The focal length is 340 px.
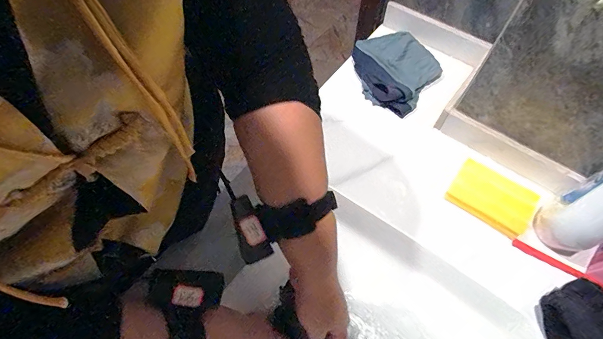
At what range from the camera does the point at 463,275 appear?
1.481ft

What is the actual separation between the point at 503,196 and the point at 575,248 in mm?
99

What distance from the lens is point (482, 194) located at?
47.8cm

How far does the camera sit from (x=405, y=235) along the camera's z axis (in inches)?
18.70

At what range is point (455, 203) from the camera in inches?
19.15

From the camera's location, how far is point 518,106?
17.64 inches

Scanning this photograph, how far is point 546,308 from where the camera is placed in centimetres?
40.4

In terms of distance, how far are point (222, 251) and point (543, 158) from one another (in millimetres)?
461

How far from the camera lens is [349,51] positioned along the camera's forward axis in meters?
0.74

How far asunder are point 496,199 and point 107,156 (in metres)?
0.47

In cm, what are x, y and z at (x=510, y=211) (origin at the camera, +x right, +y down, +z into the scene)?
(28.0, 5.7, 46.0)

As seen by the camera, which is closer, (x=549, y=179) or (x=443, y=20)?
(x=549, y=179)

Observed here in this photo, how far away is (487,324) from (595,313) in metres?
0.12

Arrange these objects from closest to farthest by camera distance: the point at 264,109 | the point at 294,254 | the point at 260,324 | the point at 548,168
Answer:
1. the point at 264,109
2. the point at 294,254
3. the point at 260,324
4. the point at 548,168

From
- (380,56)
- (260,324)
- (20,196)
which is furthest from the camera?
(380,56)

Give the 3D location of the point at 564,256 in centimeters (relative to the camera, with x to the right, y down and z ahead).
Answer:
(34.7, 11.5, 45.2)

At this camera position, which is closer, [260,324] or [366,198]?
[260,324]

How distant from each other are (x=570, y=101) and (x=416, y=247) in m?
0.25

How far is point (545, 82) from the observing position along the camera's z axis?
40.5 centimetres

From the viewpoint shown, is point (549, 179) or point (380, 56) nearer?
point (549, 179)

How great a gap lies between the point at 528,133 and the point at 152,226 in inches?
18.92

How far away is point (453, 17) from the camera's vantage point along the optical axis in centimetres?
57.5

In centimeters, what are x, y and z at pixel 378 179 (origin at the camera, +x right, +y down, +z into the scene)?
(11.5, 1.5, 51.4)
